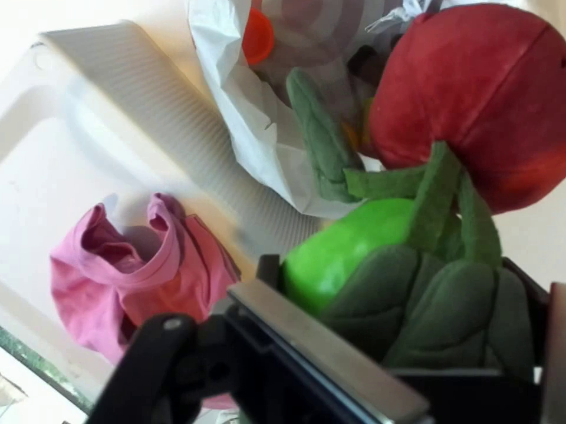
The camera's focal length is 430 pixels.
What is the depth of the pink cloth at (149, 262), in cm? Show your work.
Actual size ≈ 15.4 cm
Opposite edges: (57, 308), (212, 232)
Apparent size = √((212 − 57)² + (308 − 232)²) = 173 px
Depth = focal length × actual size ÷ apparent size = 430 × 15.4 ÷ 173 = 38.3 cm
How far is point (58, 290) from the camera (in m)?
0.376
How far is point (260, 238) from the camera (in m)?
0.388
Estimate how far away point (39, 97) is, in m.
0.348
